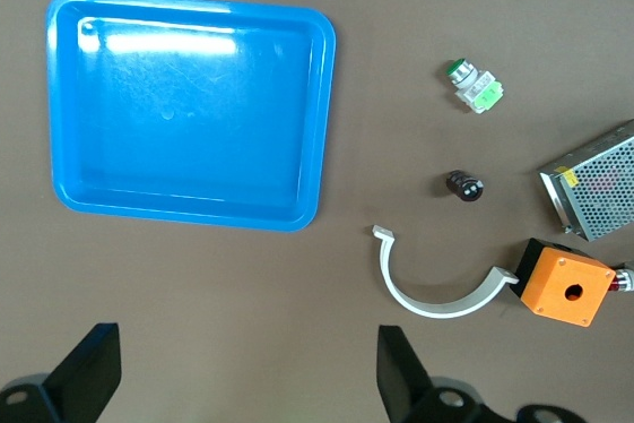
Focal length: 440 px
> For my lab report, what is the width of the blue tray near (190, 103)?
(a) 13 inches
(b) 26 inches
a
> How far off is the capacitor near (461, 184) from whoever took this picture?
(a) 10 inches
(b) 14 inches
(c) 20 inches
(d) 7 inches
c
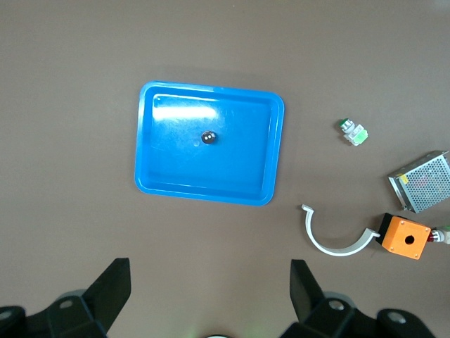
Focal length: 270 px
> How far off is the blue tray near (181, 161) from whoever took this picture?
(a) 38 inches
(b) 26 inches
b
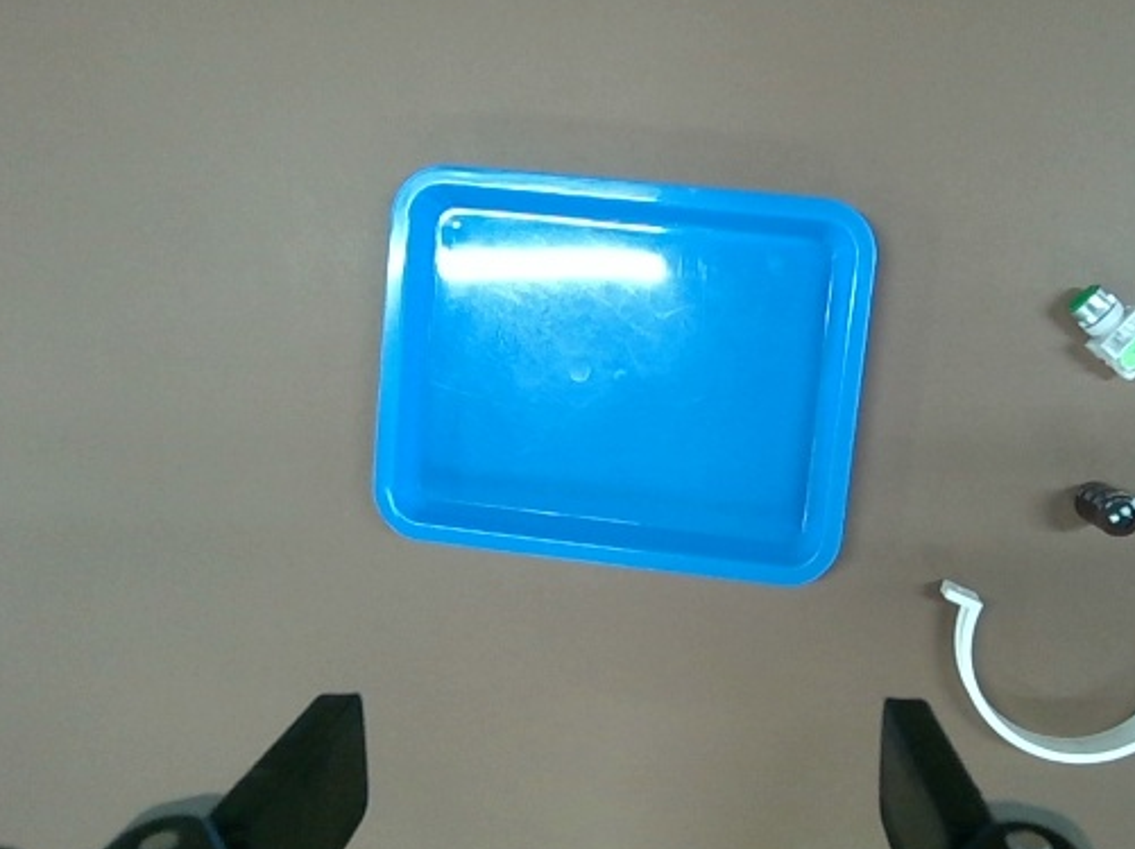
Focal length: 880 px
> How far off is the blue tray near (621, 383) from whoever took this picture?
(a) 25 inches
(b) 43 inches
a
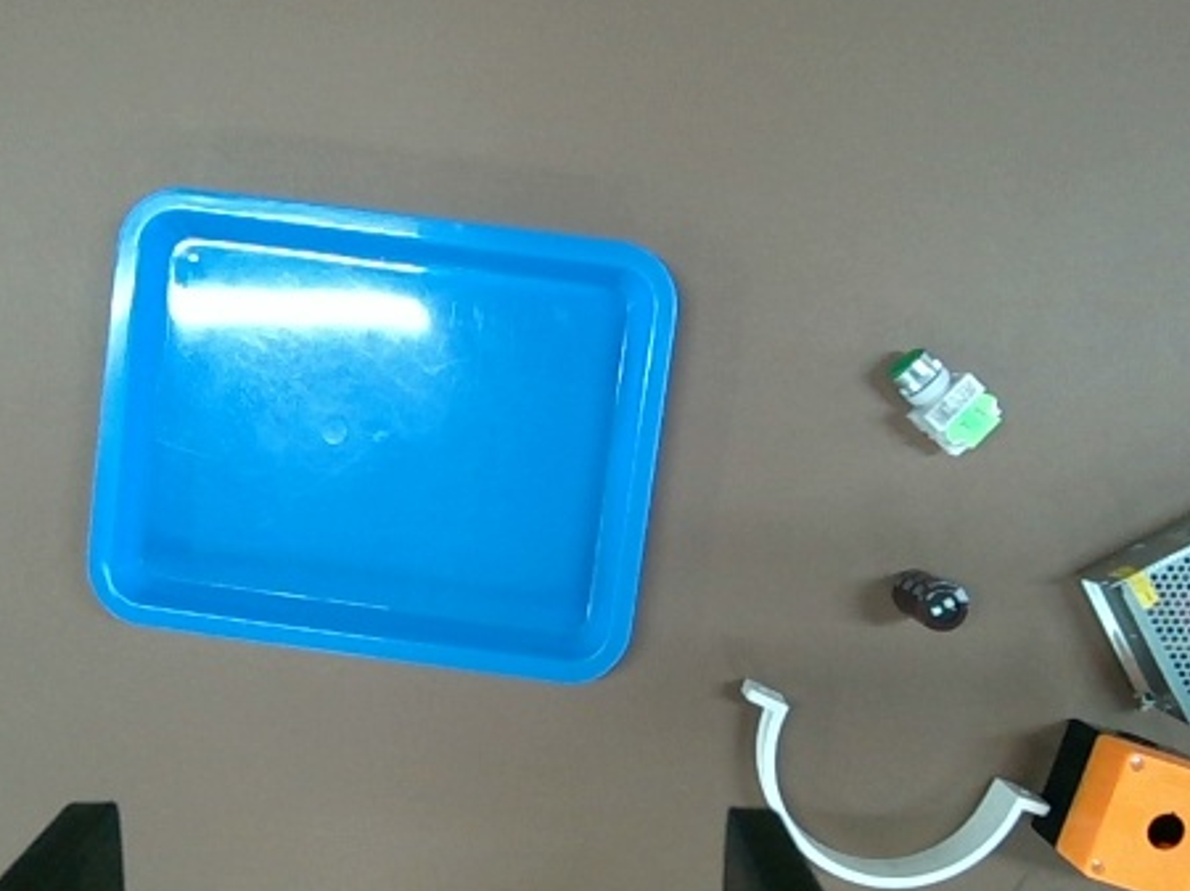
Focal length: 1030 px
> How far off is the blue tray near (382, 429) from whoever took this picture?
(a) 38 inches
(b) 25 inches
b
